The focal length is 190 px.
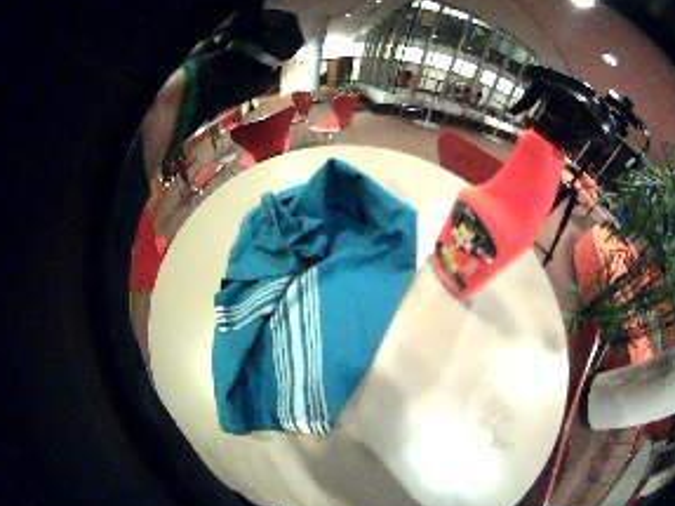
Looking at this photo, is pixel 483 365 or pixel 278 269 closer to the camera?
pixel 483 365

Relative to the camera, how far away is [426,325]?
22.4cm

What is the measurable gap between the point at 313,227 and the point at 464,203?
20.4 cm

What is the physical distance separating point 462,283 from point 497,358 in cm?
12.8

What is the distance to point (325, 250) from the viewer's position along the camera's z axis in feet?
0.938

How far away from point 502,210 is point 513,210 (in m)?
0.012

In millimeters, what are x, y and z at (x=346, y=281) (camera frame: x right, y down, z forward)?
(12, 38, 264)

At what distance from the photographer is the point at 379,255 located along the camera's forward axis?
27.0 centimetres

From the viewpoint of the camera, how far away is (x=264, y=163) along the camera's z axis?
1.965ft

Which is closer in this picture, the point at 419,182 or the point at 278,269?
the point at 278,269

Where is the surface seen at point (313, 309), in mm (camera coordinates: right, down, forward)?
(-34, 73, 254)

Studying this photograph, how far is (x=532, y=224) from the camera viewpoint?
0.108 metres

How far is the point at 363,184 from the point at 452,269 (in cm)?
16.6

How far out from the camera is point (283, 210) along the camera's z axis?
31.3cm

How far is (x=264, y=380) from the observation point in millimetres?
217

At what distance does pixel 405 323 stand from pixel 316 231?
18.1cm

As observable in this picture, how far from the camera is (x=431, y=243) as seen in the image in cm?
29.1

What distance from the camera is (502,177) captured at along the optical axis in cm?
12.2

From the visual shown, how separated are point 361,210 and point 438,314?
0.184 m

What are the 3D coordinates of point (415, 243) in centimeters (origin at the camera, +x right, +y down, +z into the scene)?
(10.4, -1.3, 24.6)

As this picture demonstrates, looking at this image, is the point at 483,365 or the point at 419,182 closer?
the point at 483,365
